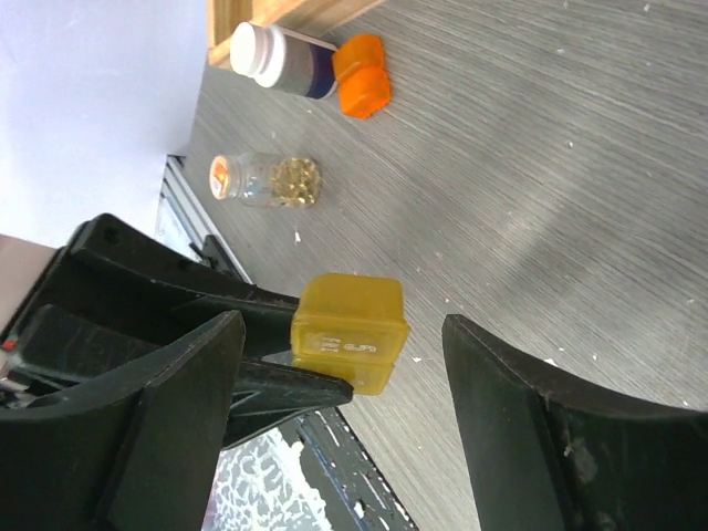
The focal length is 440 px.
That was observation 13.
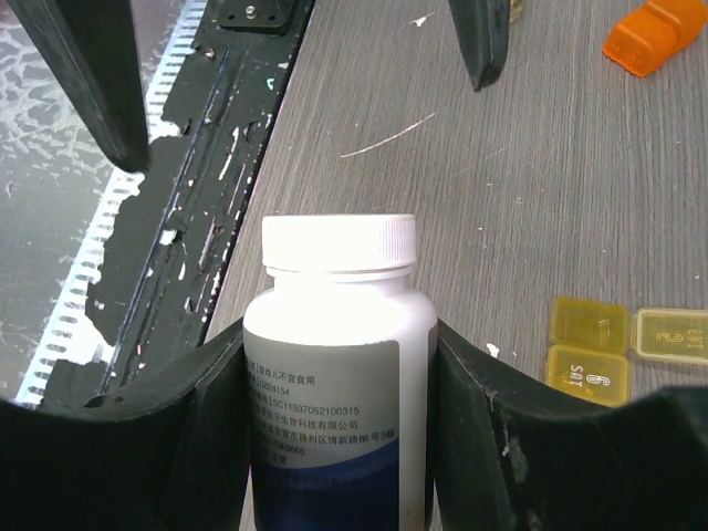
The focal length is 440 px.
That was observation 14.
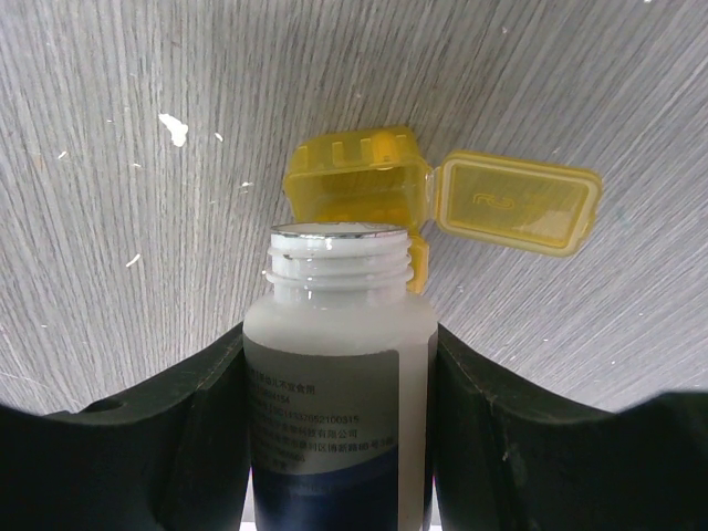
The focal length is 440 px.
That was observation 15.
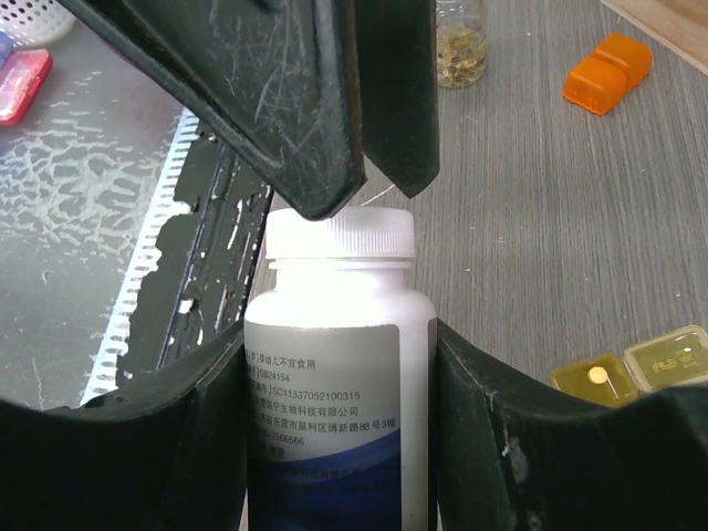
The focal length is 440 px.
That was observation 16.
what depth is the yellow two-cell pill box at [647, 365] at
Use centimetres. about 24.3 centimeters
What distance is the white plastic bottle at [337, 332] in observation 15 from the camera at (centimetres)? about 9.2 centimeters
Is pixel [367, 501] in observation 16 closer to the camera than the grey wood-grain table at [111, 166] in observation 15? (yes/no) yes
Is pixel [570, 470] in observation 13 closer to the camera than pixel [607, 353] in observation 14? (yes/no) yes
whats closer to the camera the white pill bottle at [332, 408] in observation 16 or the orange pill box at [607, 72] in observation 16 the white pill bottle
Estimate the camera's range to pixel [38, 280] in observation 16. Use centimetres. about 42.3 centimeters
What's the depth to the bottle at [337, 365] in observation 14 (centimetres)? about 9.1 centimeters
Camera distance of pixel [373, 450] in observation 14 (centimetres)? about 9.5 centimeters
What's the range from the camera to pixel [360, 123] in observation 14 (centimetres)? about 34.1 centimeters
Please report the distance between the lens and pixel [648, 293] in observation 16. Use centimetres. about 27.9 centimeters
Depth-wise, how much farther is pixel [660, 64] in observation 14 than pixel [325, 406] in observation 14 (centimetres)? about 21.5 centimeters
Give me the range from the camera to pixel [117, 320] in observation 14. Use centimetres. about 31.8 centimeters
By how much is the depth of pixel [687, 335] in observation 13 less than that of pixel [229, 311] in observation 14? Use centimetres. 9.7 centimeters
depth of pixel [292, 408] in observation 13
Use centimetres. about 18.9 centimeters
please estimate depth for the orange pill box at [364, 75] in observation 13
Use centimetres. about 34.1 centimeters
